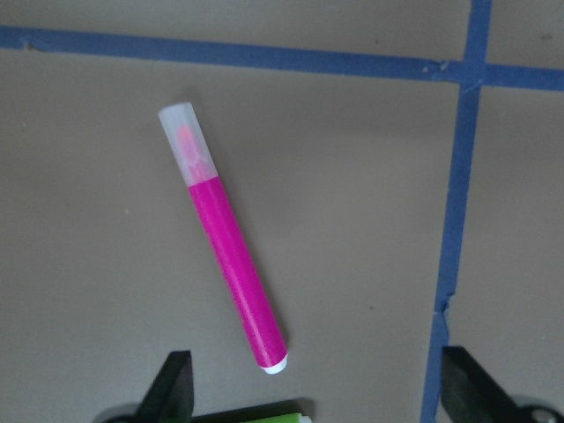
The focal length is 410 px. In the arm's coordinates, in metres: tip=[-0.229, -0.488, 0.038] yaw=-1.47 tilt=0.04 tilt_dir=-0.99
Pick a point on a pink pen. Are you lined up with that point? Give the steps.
Pink pen: pixel (179, 121)
Going straight down, the gripper lands at: (304, 318)
Gap right in the image ~ -0.056 m
Gap up in the image ~ 0.097 m
Image right, in the arm's axes = (cos(yaw), sin(yaw)) = (cos(-1.47), sin(-1.47)) = (0.101, -0.995)
Image up, in the arm's axes = (-sin(yaw), cos(yaw)) = (0.995, 0.101)
Move = gap right * image right + gap up * image up = -0.056 * (0.101, -0.995) + 0.097 * (0.995, 0.101) = (0.091, 0.066) m
New position = tip + move = (-0.229, -0.488) + (0.091, 0.066) = (-0.138, -0.422) m
Distance to move = sqrt(0.091**2 + 0.066**2) = 0.112 m
Lined up (within 0.02 m)? 0.112 >= 0.02, so no
